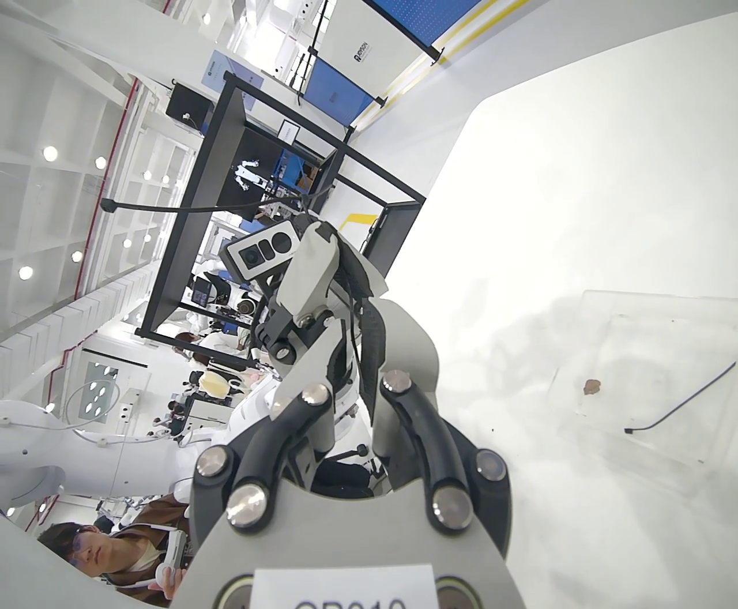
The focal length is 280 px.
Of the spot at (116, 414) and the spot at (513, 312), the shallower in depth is the spot at (513, 312).
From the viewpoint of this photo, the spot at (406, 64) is 2.750 m away.
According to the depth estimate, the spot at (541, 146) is 0.351 m from the camera.
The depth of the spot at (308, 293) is 0.138 m.
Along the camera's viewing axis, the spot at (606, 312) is 0.224 m out.
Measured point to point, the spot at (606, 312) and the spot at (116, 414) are 5.728 m apart.
